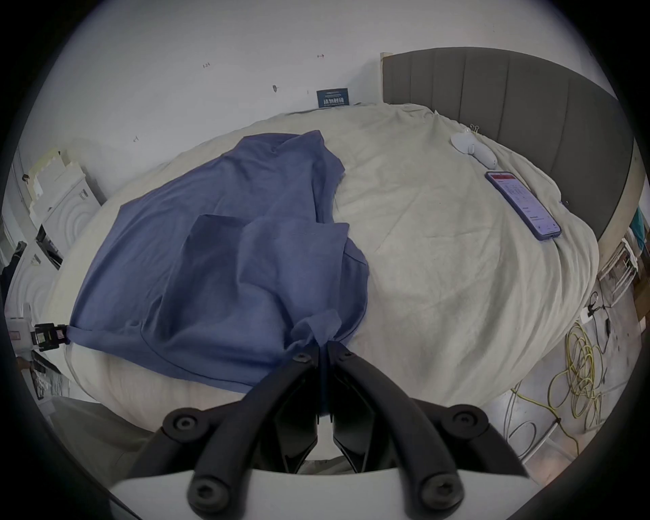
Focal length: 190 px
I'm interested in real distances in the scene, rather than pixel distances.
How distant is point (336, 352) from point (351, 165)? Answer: 280 mm
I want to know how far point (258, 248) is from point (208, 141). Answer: 1014 mm
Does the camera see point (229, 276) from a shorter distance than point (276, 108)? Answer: yes
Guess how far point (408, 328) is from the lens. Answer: 131 mm
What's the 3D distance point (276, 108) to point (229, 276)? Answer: 1097 mm
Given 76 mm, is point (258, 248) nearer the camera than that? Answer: no
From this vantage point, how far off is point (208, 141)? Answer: 763 mm
